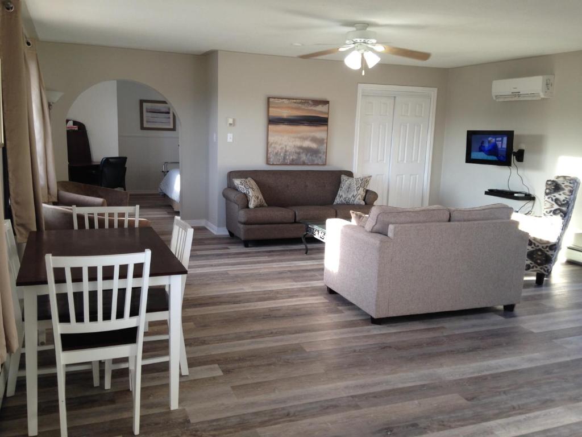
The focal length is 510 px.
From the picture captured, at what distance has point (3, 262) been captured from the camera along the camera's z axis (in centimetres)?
176

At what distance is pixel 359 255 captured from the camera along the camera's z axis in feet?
12.7

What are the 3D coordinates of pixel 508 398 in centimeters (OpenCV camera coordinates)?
(122, 101, 284)

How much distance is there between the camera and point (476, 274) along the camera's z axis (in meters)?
3.99

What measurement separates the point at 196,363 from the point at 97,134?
7.54 meters

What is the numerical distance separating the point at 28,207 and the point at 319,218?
3.58 m

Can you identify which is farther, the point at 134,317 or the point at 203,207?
the point at 203,207

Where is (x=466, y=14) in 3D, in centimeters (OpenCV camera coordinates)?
(146, -169, 420)

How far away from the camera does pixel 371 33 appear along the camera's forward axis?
4691mm

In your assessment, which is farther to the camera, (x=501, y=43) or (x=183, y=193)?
(x=183, y=193)

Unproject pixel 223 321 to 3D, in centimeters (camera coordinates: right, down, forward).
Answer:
(-51, 78, 383)

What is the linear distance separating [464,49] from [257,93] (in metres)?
2.63

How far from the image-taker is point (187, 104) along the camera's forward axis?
7004 millimetres

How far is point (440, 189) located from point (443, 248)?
442 cm

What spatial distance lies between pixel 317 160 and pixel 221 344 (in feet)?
13.9

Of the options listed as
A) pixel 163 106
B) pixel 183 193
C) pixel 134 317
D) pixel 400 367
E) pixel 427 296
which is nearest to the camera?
pixel 134 317

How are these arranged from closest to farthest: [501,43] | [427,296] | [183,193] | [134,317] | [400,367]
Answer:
[134,317], [400,367], [427,296], [501,43], [183,193]

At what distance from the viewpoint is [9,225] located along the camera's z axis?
278 cm

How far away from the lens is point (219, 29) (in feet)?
16.8

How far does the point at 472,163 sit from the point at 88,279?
234 inches

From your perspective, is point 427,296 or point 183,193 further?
point 183,193

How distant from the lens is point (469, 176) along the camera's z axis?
24.2 feet

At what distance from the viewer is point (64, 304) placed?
2596 millimetres
